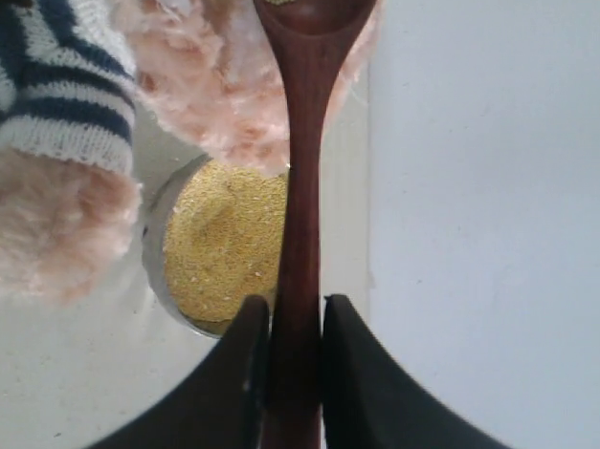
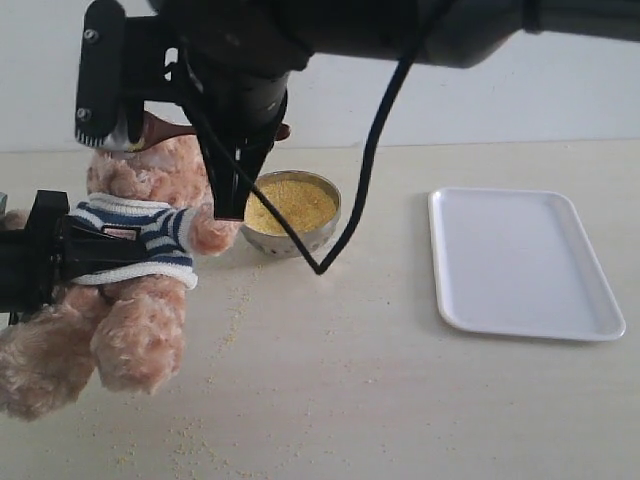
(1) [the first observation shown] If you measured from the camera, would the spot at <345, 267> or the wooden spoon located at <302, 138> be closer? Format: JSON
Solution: {"estimate": "wooden spoon located at <302, 138>"}
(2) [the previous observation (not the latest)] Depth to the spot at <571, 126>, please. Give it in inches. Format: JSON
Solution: {"estimate_in": 15.3}
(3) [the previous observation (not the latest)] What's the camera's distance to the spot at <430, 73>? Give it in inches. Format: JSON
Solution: {"estimate_in": 18.5}
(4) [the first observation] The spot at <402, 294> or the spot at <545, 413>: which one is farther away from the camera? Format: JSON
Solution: {"estimate": "spot at <402, 294>"}
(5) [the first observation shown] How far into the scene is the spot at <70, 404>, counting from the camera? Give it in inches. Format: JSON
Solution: {"estimate_in": 12.9}
